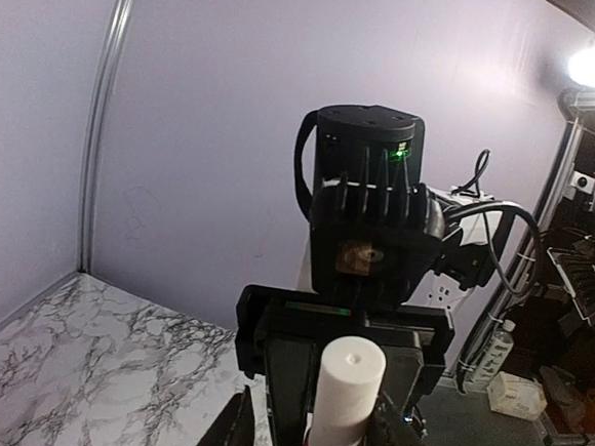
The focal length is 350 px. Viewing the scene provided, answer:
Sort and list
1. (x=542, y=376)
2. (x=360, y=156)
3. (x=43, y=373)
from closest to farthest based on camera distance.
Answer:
(x=360, y=156)
(x=43, y=373)
(x=542, y=376)

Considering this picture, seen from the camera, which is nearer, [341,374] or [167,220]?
[341,374]

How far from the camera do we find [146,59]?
2.155ft

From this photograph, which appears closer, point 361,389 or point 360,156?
point 361,389

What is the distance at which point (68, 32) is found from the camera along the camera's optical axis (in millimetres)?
508

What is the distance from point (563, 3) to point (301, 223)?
2.050 m

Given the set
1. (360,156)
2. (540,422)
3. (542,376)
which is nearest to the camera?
(360,156)

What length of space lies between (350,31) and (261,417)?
732 millimetres

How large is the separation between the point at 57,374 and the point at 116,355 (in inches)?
4.92

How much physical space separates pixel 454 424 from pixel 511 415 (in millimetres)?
197

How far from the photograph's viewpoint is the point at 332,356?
78 mm

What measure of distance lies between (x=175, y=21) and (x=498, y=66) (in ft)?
2.223

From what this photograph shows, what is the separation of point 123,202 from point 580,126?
3.437 ft

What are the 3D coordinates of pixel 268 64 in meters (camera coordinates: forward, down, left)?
(0.635, -0.313, 0.059)

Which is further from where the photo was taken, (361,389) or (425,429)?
(425,429)

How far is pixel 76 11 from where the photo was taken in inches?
19.74

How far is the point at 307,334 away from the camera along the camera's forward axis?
13.8cm

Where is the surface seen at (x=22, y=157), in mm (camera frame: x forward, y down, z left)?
(507, -126, 522)

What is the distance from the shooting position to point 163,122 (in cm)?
69.1

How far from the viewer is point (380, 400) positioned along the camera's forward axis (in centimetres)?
8.2

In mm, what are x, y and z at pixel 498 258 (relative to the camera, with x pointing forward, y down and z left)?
(432, 50, -283)

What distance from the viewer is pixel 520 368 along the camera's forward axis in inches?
45.59

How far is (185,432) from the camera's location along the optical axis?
0.461 metres
